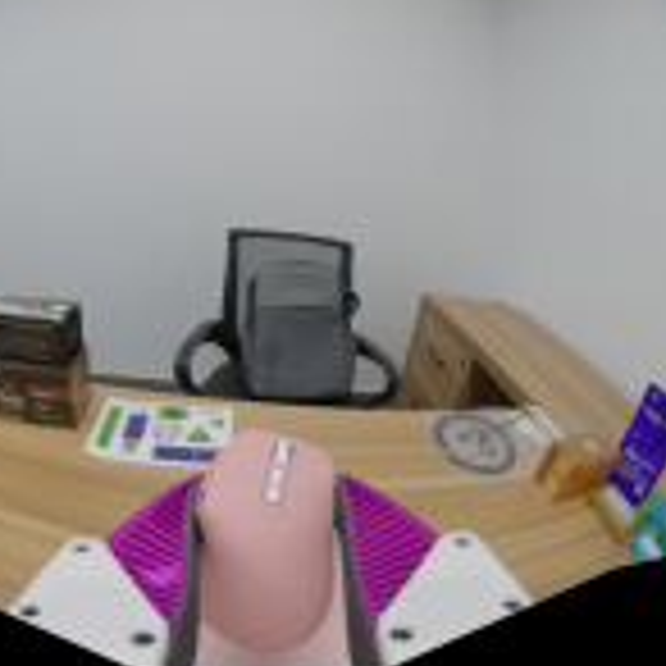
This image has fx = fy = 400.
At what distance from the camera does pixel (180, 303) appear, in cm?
Around 167.6 centimetres.
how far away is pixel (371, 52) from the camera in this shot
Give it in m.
Around 1.419 metres.
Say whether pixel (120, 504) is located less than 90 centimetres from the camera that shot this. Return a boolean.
True
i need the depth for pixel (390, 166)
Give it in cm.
Around 163.6 centimetres.
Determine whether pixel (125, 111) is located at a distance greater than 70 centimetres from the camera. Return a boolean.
True
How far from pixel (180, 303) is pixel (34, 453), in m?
Around 1.343 metres.
